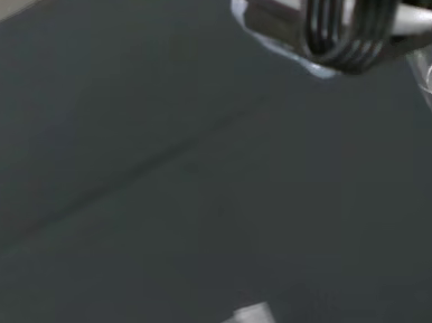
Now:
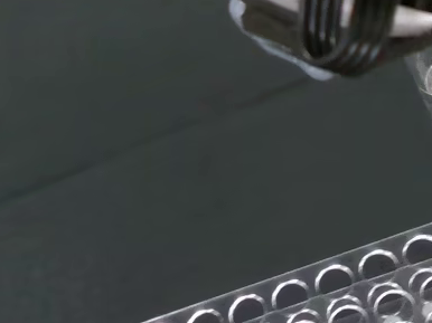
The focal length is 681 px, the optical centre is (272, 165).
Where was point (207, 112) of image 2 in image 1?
[11, 235]
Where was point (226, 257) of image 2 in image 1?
out of view
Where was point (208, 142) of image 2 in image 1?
[13, 268]
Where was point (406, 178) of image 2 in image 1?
[206, 277]
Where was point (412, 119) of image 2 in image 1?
[210, 213]
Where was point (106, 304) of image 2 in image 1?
out of view
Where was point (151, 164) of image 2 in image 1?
out of view
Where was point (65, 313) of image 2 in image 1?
out of view
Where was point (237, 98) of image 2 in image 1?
[42, 216]
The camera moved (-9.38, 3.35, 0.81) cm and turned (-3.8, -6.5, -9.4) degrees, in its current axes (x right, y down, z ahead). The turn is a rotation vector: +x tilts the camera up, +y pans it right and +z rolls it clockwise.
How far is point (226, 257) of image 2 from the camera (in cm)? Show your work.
Same point in image 1: out of view, so can't triangulate
Depth ≈ 46.6 cm
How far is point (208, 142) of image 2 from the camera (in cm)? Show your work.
Same point in image 1: (13, 268)
Lens distortion: small
Corrected for the turn = (13, 268) rotated by (3.8, 6.5, 9.4) degrees = (90, 184)
Parallax in x = 90 - 208 = -118 px
Pixels from centre = 90 - 272 = -182 px
Depth = (focal length · move right - pixels from centre · move ahead) / parallax = (681 · (-9.38) - (-182) · 0.81) / (-118) = (-6387.78 - (-147.42)) / (-118) = -6240.36 / (-118) = 52.9 cm
